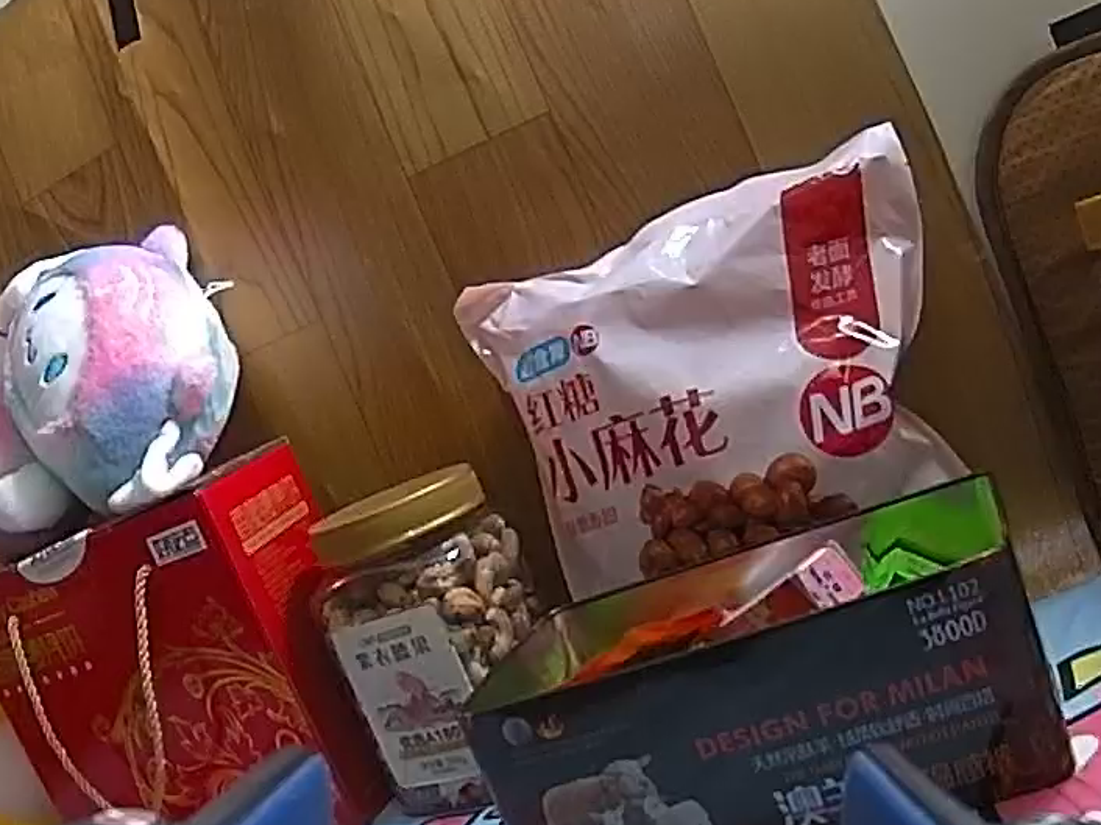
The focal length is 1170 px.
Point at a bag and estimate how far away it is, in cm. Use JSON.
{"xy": [713, 390], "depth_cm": 52.2}
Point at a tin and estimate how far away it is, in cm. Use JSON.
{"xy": [768, 757], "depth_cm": 37.4}
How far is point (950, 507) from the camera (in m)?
0.455
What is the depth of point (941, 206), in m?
0.527
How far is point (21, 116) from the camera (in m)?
0.654
